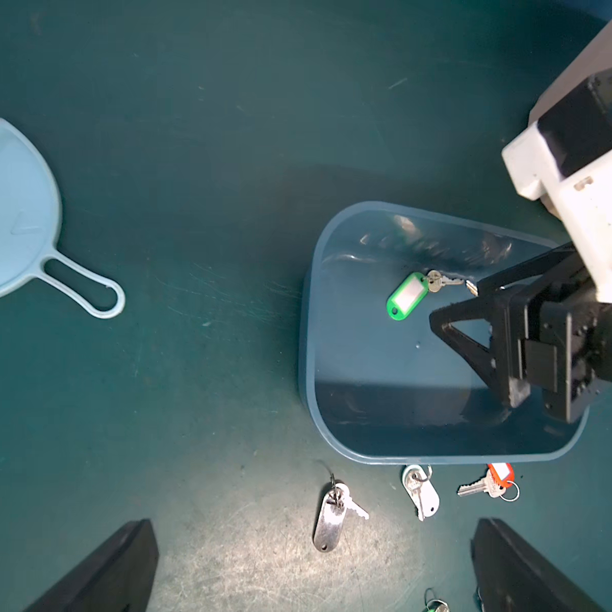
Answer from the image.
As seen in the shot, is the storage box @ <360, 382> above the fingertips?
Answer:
Yes.
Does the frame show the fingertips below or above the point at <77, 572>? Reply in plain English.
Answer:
The fingertips appear above the point at <77, 572> in the frame.
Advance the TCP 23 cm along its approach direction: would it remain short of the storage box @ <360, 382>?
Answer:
No.
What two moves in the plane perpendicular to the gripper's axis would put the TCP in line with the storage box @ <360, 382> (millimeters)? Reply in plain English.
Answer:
The sideways and vertical offset from the gripper's axis to the storage box @ <360, 382> is 38 mm right and 81 mm down.
